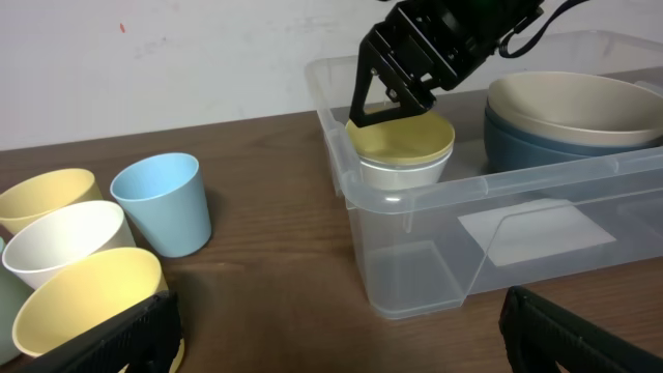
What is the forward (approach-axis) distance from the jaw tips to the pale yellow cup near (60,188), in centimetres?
21.7 cm.
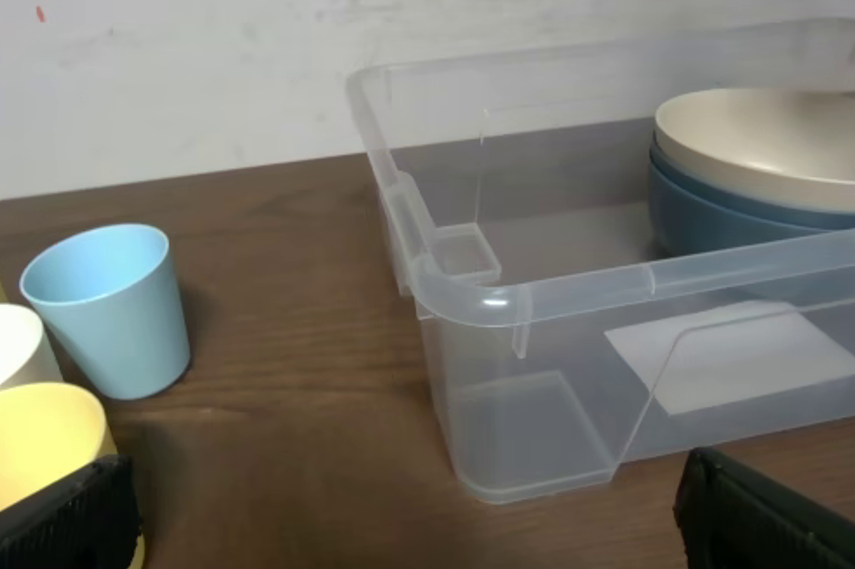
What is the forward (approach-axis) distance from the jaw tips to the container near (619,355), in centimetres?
10.6 cm.
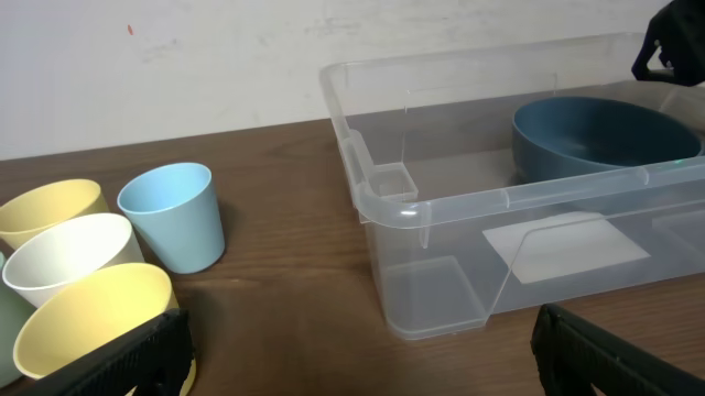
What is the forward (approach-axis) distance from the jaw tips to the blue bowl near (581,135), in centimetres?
34.5 cm.
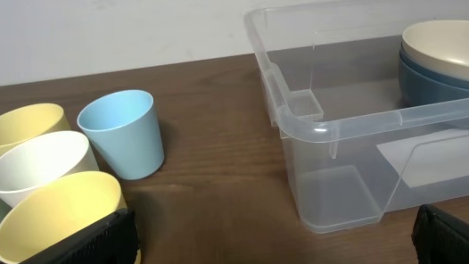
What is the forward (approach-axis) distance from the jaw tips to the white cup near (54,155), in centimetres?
16.7 cm.
